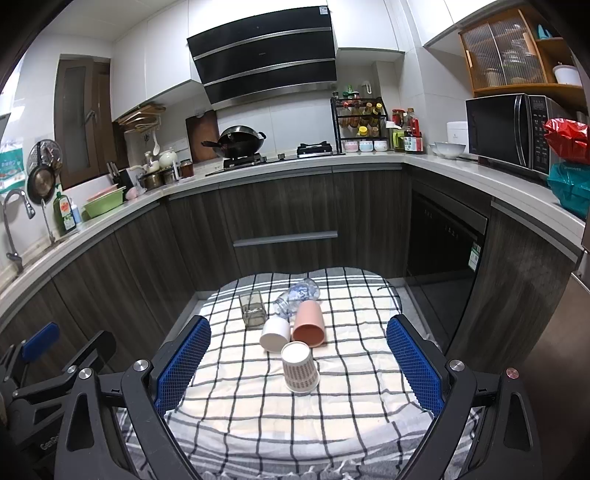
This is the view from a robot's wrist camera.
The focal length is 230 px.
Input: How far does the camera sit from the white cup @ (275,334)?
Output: Approx. 18.3 inches
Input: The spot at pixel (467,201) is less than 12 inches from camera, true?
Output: No
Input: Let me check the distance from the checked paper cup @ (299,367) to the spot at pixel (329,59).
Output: Approx. 62.1 inches
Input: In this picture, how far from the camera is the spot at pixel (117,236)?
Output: Approx. 31.0 inches
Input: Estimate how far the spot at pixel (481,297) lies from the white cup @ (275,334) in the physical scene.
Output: Approx. 23.8 inches
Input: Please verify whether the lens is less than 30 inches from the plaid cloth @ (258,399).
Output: Yes
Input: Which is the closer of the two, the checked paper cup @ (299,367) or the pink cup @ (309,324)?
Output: The checked paper cup
